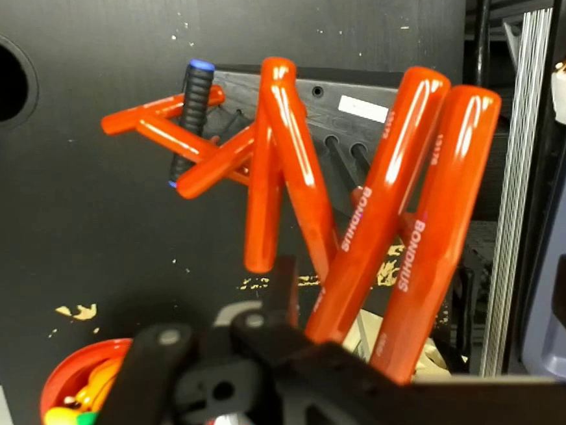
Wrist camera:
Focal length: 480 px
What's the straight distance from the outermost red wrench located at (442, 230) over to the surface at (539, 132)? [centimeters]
28 cm
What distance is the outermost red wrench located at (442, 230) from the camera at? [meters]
0.16 m
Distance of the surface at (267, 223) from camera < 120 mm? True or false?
false
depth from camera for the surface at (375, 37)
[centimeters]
44 cm
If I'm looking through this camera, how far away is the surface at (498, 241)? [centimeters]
45 cm
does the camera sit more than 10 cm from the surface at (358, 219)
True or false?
true
